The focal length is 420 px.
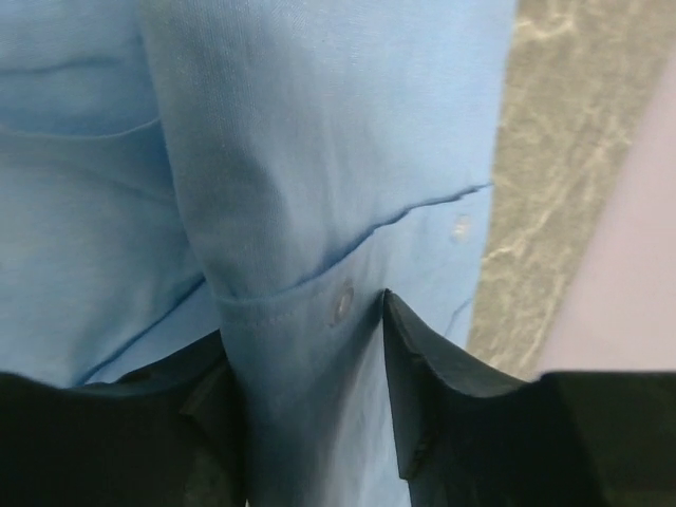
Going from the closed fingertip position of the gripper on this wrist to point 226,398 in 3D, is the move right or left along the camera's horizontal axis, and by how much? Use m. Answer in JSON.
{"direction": "left", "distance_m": 0.019}

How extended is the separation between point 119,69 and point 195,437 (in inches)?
4.85

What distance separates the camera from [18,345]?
5.86 inches

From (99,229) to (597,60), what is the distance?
0.427 meters

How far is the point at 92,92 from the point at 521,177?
1.066ft

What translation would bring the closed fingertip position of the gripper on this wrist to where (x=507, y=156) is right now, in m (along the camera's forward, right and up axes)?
(0.185, 0.135, 0.095)

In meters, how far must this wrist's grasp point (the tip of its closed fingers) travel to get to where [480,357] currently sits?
0.331

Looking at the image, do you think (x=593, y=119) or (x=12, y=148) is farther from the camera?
(x=593, y=119)

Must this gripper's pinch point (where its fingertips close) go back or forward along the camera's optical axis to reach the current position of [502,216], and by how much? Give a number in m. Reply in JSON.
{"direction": "forward", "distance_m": 0.212}

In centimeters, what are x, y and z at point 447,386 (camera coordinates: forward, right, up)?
(6.8, 1.6, -2.2)

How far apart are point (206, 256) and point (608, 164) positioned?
0.520 metres

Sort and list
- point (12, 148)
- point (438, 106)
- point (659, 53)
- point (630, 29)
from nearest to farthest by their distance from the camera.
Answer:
point (12, 148) → point (438, 106) → point (630, 29) → point (659, 53)

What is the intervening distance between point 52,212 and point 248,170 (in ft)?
0.279

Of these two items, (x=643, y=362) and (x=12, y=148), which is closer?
(x=12, y=148)

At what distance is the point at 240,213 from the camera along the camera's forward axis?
0.104 meters

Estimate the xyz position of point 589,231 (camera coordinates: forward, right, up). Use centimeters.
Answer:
(51.7, 30.6, 2.5)

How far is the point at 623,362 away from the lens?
1.757ft

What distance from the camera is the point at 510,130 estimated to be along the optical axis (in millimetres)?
324

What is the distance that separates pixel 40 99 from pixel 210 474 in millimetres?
124

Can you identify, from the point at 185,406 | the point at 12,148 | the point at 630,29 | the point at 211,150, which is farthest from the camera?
the point at 630,29

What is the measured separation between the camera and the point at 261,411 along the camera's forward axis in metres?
0.113

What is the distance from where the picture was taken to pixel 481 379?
7.3 cm

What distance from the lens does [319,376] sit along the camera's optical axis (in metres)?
0.125

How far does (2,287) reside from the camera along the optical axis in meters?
0.142

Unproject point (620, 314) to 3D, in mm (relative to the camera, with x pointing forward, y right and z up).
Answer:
(544, 363, -83)

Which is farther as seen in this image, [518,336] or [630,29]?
[518,336]

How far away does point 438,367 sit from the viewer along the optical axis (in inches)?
3.20
